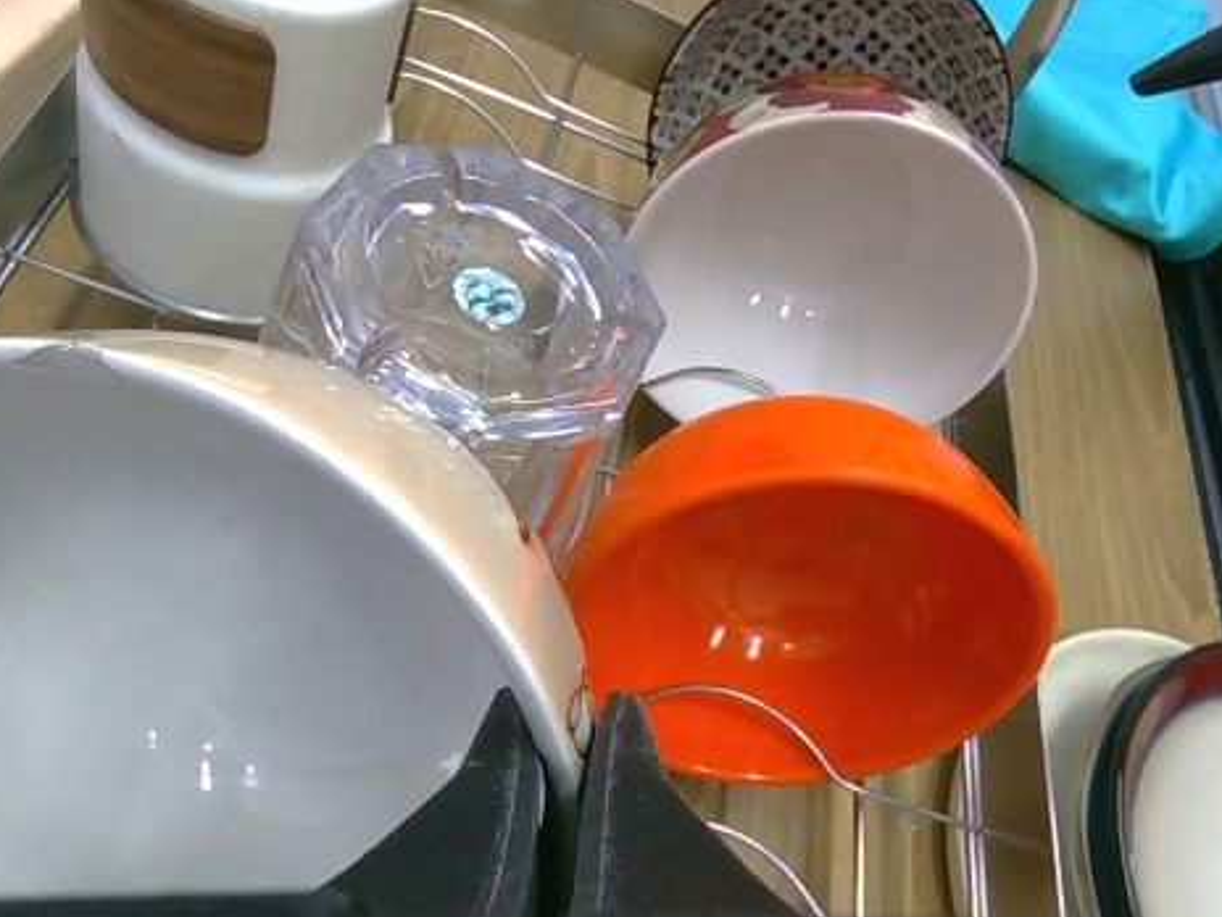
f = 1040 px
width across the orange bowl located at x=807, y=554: 0.099 meters
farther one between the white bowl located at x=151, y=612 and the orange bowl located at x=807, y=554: the orange bowl
